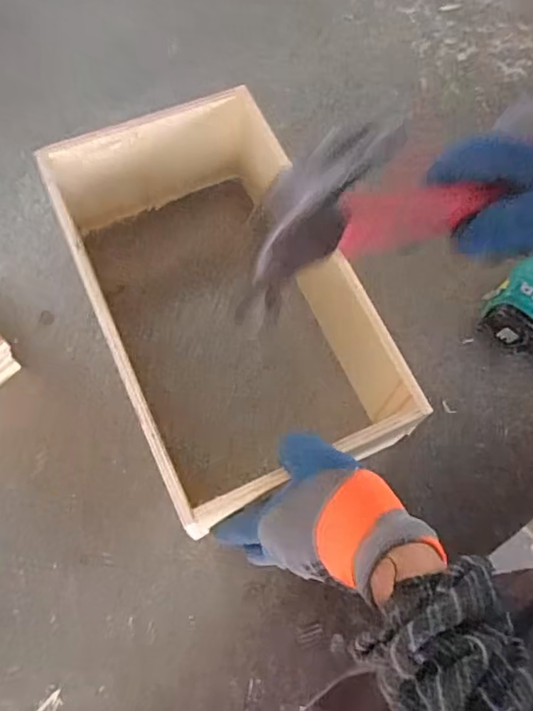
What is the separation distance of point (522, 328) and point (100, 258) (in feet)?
1.40

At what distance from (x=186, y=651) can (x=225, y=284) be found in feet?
1.12

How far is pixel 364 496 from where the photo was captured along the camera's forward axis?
0.37 metres

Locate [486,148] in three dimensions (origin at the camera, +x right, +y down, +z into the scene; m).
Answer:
(0.121, -0.114, 0.314)

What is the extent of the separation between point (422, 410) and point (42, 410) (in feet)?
1.13

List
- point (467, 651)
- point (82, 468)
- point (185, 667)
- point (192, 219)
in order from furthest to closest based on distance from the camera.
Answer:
point (192, 219) → point (82, 468) → point (185, 667) → point (467, 651)

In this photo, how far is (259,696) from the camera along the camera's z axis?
463 millimetres

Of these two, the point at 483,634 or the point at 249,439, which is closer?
the point at 483,634

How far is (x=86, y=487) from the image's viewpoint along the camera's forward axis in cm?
51.0

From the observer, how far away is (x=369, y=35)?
2.415ft

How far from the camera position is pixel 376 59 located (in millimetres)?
723

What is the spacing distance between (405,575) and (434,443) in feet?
0.74

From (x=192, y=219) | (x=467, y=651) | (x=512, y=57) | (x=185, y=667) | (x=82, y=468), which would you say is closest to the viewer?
(x=467, y=651)

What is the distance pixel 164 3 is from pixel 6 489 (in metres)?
0.74

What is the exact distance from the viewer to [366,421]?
54.3 cm

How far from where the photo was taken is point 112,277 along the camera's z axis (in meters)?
0.59

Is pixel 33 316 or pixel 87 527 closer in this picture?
pixel 87 527

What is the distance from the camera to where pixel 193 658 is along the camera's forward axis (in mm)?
469

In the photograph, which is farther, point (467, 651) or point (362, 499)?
point (362, 499)

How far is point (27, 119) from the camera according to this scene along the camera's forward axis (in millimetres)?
656

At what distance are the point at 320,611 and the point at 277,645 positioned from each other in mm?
45

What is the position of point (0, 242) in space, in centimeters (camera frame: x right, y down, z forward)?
(-28.1, -12.0, 60.3)

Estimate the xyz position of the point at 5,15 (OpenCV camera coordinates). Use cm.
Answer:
(-34.7, -45.1, 75.8)
